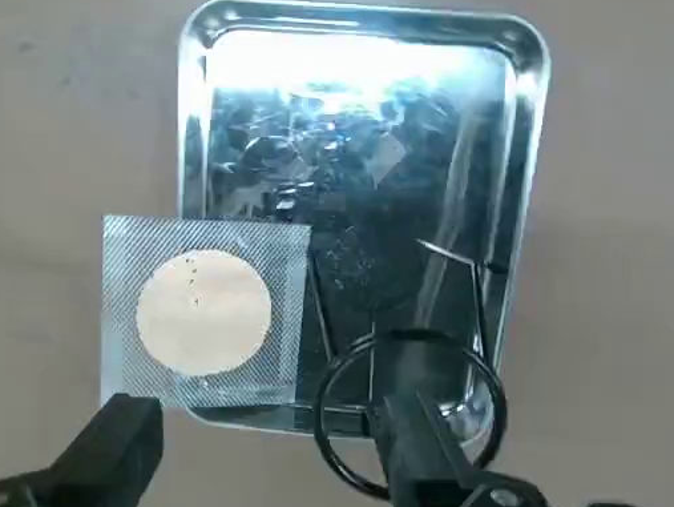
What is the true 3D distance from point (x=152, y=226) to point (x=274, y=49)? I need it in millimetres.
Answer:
roughly 127 mm
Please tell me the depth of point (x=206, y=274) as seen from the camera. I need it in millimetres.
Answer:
roughly 314 mm
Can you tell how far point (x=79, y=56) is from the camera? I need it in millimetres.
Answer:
roughly 303 mm
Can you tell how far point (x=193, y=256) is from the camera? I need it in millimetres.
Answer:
roughly 310 mm
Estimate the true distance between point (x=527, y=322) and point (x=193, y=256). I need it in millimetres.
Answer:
roughly 216 mm
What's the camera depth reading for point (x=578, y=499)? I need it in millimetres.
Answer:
roughly 368 mm
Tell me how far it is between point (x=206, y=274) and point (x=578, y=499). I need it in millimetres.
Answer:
roughly 299 mm
